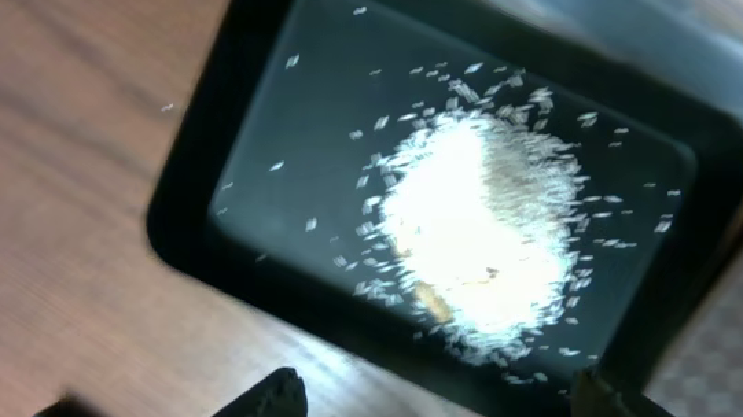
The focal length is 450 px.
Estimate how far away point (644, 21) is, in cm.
20.1
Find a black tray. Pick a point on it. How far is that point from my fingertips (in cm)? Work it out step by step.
Where the fingertips would meet: pixel (430, 390), depth ~ 9.5 cm
Black tray: pixel (273, 114), depth ~ 26.1 cm
Forward = object depth - fingertip depth = 26.1 - 9.5 = 16.6 cm
Right of the fingertips ~ -9.3 cm
Down from the fingertips ~ -10.3 cm
Distance = sqrt(forward**2 + right**2 + down**2) = sqrt(16.6**2 + (-9.3)**2 + (-10.3)**2) = 21.6 cm
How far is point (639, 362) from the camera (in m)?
0.235
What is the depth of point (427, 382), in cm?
23.6
